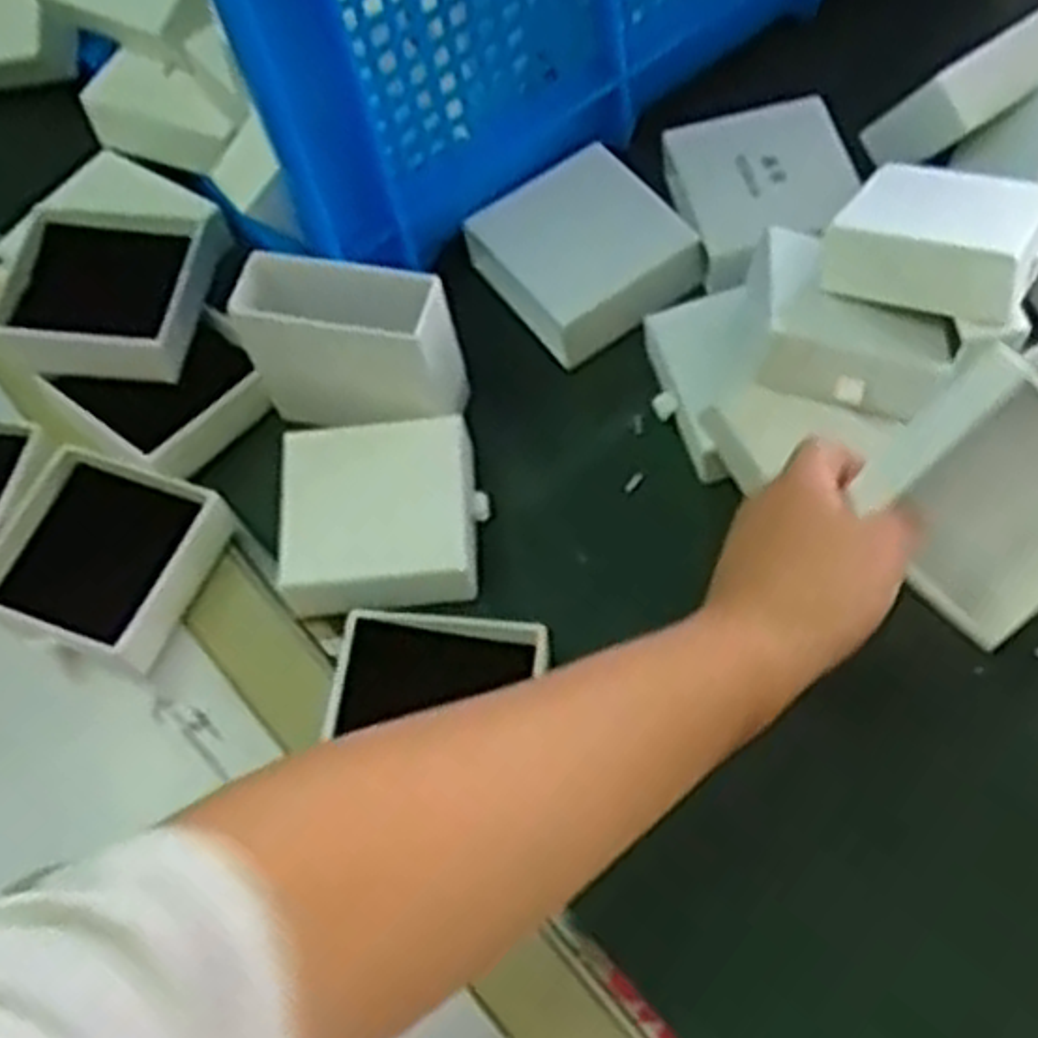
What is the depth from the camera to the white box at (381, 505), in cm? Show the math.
Opposite edges: (279, 516), (486, 516)
Physical size across the view ≈ 10.1 cm
Size in pixels = 486 − 279 = 207 px
Focal length ≈ 1280 px
Distance = focal length × physical size / size in pixels = 1280 × 10.1 / 207 = 62.5 cm
